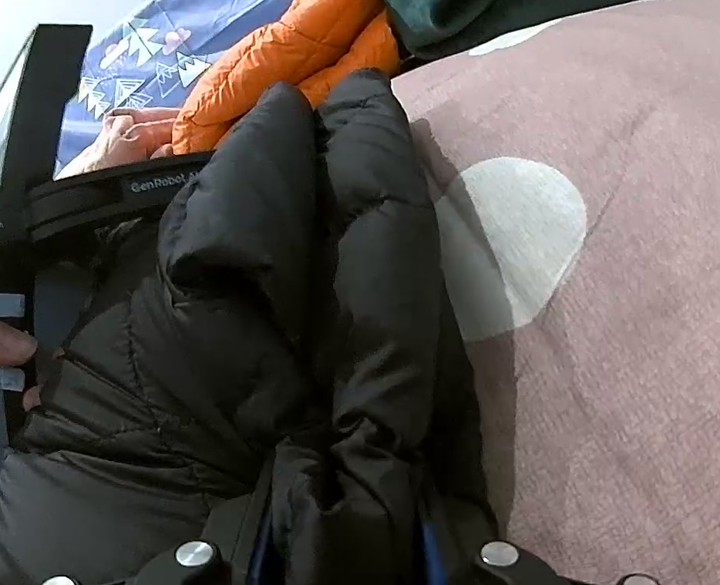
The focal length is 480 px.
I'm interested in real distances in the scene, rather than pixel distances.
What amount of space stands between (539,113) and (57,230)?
18.9 centimetres

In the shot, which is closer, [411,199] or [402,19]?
[411,199]

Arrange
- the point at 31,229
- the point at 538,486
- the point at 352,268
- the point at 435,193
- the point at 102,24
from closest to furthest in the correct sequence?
the point at 538,486
the point at 352,268
the point at 31,229
the point at 435,193
the point at 102,24

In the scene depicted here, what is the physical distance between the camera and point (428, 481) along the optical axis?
98 mm

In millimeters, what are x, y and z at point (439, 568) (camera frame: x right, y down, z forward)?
(14, 48, 71)

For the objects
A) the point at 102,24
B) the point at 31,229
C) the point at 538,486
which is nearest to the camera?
the point at 538,486

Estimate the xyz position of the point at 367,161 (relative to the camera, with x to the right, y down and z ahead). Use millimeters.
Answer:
(2, -39, 139)

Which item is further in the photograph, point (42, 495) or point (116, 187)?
point (116, 187)

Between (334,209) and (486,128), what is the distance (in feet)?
0.300

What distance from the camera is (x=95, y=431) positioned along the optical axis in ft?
0.372

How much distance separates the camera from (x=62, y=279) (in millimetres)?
163

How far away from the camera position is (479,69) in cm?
24.6

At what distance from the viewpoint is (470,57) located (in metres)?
0.279

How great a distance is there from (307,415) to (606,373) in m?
0.071

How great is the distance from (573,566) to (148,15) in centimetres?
133.3

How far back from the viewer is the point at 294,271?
12.0cm

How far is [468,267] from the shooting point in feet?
0.488

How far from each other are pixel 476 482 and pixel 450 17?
1.062 ft

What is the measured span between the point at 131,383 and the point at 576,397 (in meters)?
0.113

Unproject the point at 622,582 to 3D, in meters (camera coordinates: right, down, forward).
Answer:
(0.046, 0.049, 0.061)

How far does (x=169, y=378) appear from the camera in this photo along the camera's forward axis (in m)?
0.113

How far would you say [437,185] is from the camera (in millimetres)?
183

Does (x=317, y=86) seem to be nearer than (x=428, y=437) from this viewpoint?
No
